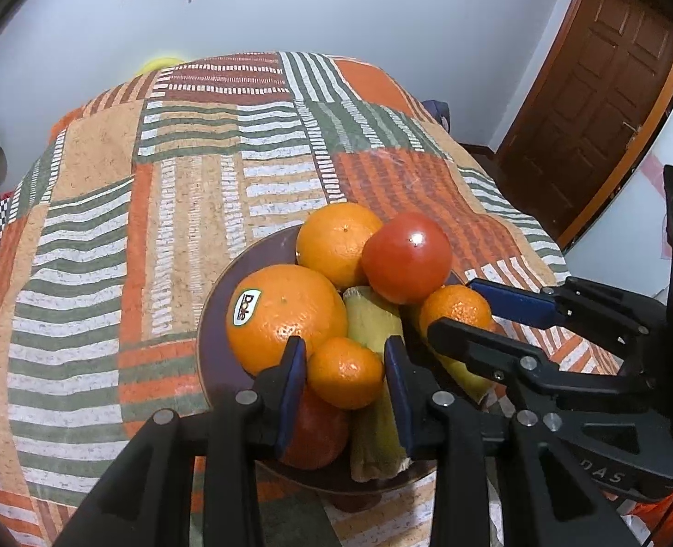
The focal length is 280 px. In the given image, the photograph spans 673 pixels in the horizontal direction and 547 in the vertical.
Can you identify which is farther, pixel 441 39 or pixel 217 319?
pixel 441 39

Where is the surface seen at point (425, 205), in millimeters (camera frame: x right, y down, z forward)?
(91, -70, 276)

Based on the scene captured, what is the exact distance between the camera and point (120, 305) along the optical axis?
0.550 feet

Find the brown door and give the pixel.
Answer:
(615,90)

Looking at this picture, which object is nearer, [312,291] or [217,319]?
[312,291]

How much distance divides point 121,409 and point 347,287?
0.564ft

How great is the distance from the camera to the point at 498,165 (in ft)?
5.734

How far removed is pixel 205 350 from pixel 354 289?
0.322 ft

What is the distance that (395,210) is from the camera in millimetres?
272

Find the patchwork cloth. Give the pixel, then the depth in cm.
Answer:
(171, 215), 22.2 cm

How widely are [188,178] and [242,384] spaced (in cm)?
20.0

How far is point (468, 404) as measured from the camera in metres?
0.070

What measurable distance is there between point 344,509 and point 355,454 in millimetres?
49

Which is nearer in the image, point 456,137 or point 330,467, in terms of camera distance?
point 330,467

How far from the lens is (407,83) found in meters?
1.173

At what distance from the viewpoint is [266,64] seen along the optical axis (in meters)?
0.363

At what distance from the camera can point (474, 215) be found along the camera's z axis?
0.914 feet

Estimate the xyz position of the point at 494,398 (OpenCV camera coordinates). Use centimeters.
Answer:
(11.2, 8.9, 16.5)

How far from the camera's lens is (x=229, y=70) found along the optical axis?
32.7 cm

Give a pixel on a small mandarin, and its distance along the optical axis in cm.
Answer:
[345, 373], 10.8 cm
